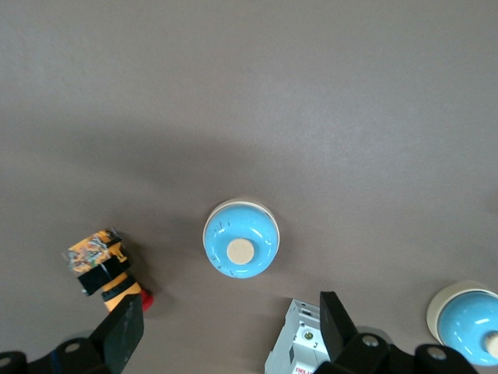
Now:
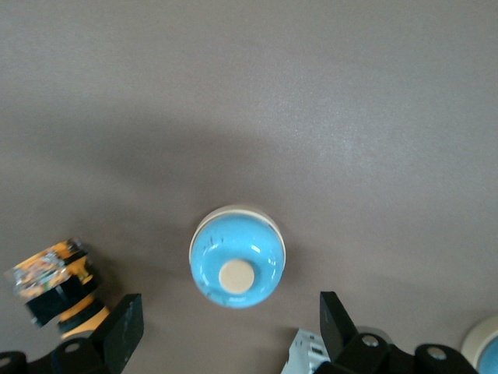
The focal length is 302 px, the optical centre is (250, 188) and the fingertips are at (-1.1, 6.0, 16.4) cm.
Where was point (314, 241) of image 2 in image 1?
[303, 226]
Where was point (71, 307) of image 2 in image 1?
[111, 280]
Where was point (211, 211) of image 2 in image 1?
[219, 203]
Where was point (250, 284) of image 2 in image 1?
[251, 257]
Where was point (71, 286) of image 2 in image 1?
[112, 264]
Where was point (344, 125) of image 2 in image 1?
[323, 132]
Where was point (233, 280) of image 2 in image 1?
[238, 255]
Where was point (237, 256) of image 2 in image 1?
[240, 236]
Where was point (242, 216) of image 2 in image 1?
[244, 206]
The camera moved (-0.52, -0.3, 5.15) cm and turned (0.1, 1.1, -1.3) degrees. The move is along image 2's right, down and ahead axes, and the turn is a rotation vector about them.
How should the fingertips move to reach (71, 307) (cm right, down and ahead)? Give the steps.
In image 1: (111, 280)
Lens distortion: small
Without the rotation = (111, 280) rotated by (-0.1, -1.1, 1.3) degrees = (102, 278)
Shift in x = 102 - 71 = 31 px
Pixels from centre = 102 - 250 = -148 px
Depth = (focal length * move right - pixels from centre * move ahead) / shift = (302 * (-0.52) - (-148) * 5.15) / 31 = (-157.04 - (-762.2)) / 31 = 605.16 / 31 = 19.5 cm
Right of the camera: about -11.7 cm
Down from the camera: about 7.8 cm
From the fingertips = (right, down, depth) - fingertips = (-11.7, 7.8, 19.5) - (-1.1, 6.0, 16.4) = (-10.6, 1.8, 3.1) cm
If I closed now, would that point be between the fingertips? no
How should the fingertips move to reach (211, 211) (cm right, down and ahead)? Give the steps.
In image 1: (219, 203)
Lens distortion: small
Without the rotation = (219, 203) rotated by (-0.1, -1.1, 1.3) degrees = (213, 203)
Shift in y = 203 - 211 = -8 px, too small to triangulate
Depth: about 20.6 cm
Right of the camera = (x - centre x) * depth / focal length = (211 - 250) * 20.6 / 302 = -2.7 cm
Down from the camera = (y - centre y) * depth / focal length = (211 - 188) * 20.6 / 302 = 1.6 cm
From the fingertips = (right, down, depth) - fingertips = (-2.7, 1.6, 20.6) - (-1.1, 6.0, 16.4) = (-1.6, -4.4, 4.2) cm
If I closed now, would that point be between the fingertips? no
